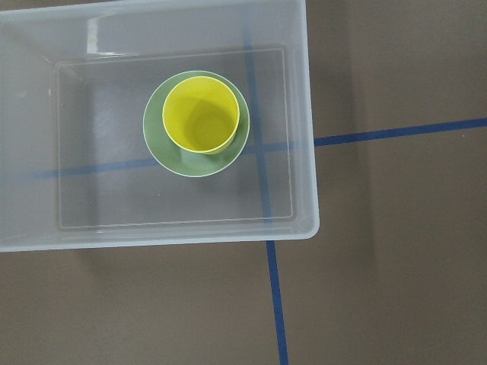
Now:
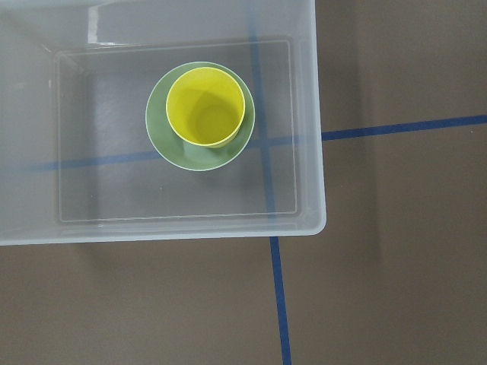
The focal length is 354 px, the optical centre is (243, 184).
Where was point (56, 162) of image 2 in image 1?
[56, 169]
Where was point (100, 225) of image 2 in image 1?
[99, 231]
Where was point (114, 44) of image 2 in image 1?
[113, 54]
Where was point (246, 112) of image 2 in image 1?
[241, 119]
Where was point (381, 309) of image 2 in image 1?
[377, 312]
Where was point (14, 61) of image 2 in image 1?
[14, 72]
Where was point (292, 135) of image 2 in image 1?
[287, 141]
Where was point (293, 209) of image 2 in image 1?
[288, 213]
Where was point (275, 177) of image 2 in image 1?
[270, 182]
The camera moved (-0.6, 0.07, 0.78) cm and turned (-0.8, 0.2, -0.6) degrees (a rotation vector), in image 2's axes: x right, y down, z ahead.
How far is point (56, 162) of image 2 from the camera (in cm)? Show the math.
In image 1: (56, 169)
Lens distortion: small
Without the rotation = (56, 169) rotated by (0.8, -0.2, 0.6) degrees = (54, 162)
Shift in x = 54 - 56 = -2 px, too small to triangulate
Estimated depth ≈ 42.9 cm
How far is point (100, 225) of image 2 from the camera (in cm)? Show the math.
In image 1: (99, 231)
Lens distortion: small
Without the rotation = (99, 231) rotated by (0.8, -0.2, 0.6) degrees = (97, 225)
Shift in x = 97 - 100 = -3 px, too small to triangulate
Estimated depth ≈ 42.7 cm
